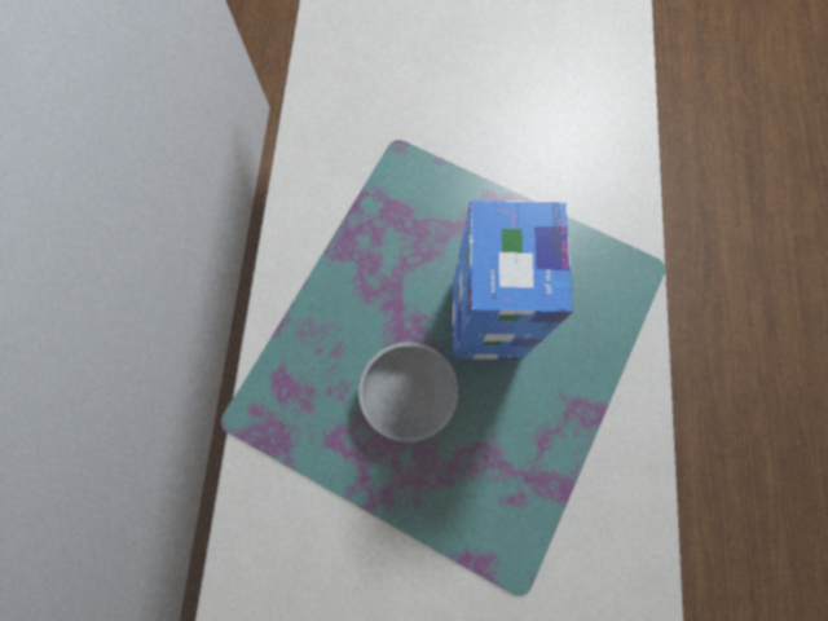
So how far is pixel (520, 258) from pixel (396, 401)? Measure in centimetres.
29.4
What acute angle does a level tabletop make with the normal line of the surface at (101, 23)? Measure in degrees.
0
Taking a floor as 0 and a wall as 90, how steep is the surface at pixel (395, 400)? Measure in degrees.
0
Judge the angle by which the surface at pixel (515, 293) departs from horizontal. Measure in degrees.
0
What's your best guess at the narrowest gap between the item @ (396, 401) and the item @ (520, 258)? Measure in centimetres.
1.4
